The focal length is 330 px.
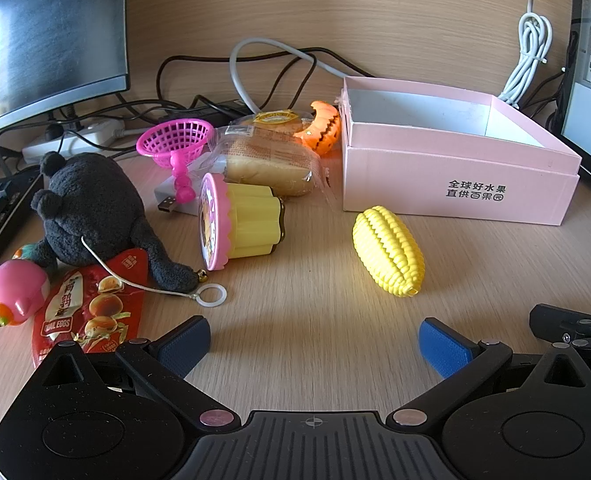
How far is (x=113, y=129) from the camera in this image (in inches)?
15.93

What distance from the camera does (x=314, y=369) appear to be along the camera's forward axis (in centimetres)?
14.7

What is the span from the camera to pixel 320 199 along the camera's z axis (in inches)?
10.35

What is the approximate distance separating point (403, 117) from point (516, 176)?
0.190m

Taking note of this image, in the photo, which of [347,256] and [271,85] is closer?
[347,256]

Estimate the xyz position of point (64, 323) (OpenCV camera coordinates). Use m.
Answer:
(-0.136, 0.048, 0.154)

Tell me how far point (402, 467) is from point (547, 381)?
0.054 meters

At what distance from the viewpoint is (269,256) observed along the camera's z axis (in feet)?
0.691

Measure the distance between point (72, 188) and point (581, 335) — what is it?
0.291 metres

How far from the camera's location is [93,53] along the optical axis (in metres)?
0.250

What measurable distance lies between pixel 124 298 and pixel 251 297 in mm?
75

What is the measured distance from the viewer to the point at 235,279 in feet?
0.644

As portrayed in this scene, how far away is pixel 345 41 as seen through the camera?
365 millimetres

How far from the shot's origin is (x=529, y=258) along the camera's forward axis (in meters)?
0.197

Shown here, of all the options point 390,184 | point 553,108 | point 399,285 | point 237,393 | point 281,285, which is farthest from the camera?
point 553,108

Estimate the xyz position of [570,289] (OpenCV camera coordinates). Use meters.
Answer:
(0.191, 0.034, 0.169)

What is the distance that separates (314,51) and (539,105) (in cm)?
33.4

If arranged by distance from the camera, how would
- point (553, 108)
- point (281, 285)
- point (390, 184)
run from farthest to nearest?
1. point (553, 108)
2. point (390, 184)
3. point (281, 285)

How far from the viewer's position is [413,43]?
1.171ft

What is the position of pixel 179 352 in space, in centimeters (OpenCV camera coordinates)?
(-4.6, 4.3, 11.8)

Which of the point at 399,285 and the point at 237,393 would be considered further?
the point at 399,285

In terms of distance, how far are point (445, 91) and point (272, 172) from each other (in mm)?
254

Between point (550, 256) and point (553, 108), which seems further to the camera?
point (553, 108)
